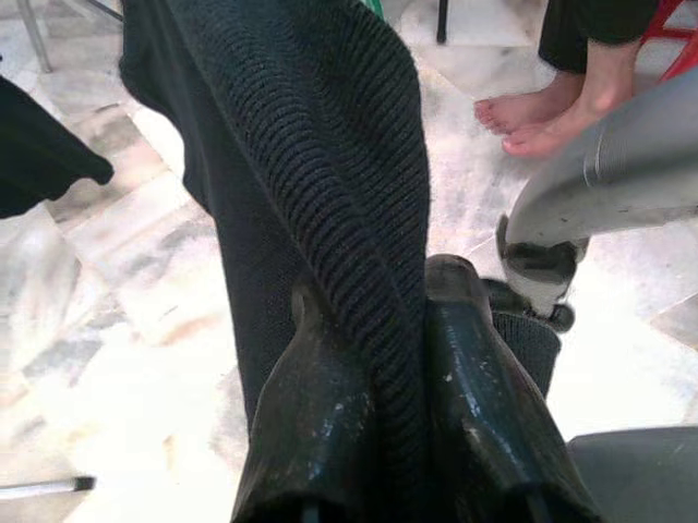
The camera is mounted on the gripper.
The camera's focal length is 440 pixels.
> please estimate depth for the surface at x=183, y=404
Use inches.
33.7 in
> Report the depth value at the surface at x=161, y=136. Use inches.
41.5 in
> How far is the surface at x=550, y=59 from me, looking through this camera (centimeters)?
79.7 cm
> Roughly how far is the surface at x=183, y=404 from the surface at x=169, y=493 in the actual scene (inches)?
6.2 in
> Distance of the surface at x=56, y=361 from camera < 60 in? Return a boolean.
true
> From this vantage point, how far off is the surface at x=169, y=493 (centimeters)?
80.9 cm
